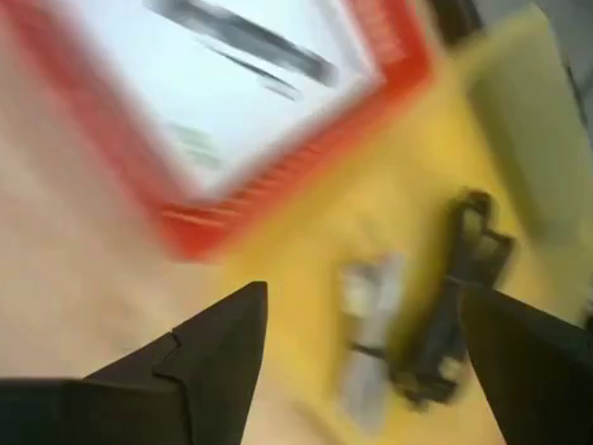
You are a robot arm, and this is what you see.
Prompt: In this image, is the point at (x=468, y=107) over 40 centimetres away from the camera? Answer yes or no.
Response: no

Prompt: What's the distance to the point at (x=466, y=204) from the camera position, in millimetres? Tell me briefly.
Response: The point at (x=466, y=204) sits 276 millimetres from the camera.

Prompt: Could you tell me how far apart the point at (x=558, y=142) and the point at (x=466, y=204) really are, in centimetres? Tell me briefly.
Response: Measured in 3D, the distance from the point at (x=558, y=142) to the point at (x=466, y=204) is 8 centimetres.

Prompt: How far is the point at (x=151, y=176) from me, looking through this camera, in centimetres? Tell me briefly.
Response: The point at (x=151, y=176) has a depth from the camera of 15 centimetres.

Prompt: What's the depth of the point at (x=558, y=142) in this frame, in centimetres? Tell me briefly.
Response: Seen from the camera, the point at (x=558, y=142) lies at a depth of 28 centimetres.

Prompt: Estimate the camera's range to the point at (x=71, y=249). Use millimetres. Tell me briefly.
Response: Along the camera's viewing axis, the point at (x=71, y=249) is 165 millimetres out.

